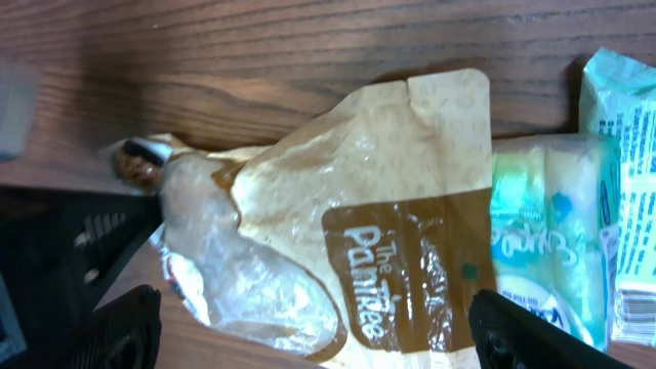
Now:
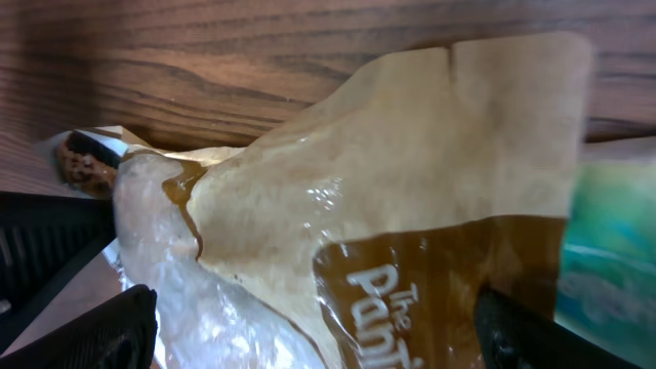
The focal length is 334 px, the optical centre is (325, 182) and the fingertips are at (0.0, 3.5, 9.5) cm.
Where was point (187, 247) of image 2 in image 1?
[230, 220]
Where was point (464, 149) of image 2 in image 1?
[419, 145]
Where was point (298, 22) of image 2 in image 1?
[307, 56]
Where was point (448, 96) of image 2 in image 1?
[406, 111]
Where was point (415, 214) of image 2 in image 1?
[389, 190]
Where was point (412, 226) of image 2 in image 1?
[387, 197]
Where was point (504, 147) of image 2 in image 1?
[445, 143]
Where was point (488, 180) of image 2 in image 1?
[437, 167]
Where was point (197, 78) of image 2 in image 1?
[229, 96]
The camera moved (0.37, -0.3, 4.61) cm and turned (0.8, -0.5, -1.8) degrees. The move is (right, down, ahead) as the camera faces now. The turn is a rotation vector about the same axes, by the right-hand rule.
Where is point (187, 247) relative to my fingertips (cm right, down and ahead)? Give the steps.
In image 1: (230, 220)
Lens distortion: small
Without the rotation = (230, 220) rotated by (-0.8, 0.5, 1.8) degrees = (232, 222)
Disparity in x = 232 - 187 = 45 px
Pixels from centre = 232 - 325 = -93 px
Depth = (focal length * move right - pixels from centre * move ahead) / disparity = (334 * 0.37 - (-93) * 4.61) / 45 = (123.58 - (-428.73)) / 45 = 552.31 / 45 = 12.3 cm
Right of the camera = (x - centre x) * depth / focal length = (187 - 325) * 12.3 / 334 = -5.1 cm
Down from the camera = (y - centre y) * depth / focal length = (247 - 182) * 12.3 / 334 = 2.4 cm
Offset = (right, down, depth) - fingertips = (-5.1, 2.4, 12.3) - (0.0, 3.5, 9.5) = (-5.1, -1.1, 2.8) cm
Between the fingers? no
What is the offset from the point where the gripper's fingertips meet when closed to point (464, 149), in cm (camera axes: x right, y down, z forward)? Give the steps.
In image 1: (419, 145)
Lens distortion: small
Without the rotation = (419, 145) rotated by (-0.8, 0.5, 1.8) degrees = (423, 153)
Disparity in x = 423 - 464 = -41 px
Pixels from centre = 423 - 325 = 98 px
Depth = (focal length * move right - pixels from centre * move ahead) / disparity = (334 * 0.37 - 98 * 4.61) / (-41) = (123.58 - 451.78) / (-41) = -328.2 / (-41) = 8.0 cm
Right of the camera = (x - centre x) * depth / focal length = (464 - 325) * 8.0 / 334 = 3.3 cm
Down from the camera = (y - centre y) * depth / focal length = (149 - 182) * 8.0 / 334 = -0.8 cm
Offset = (right, down, depth) - fingertips = (3.3, -0.8, 8.0) - (0.0, 3.5, 9.5) = (3.3, -4.3, -1.5) cm
Between the fingers? no
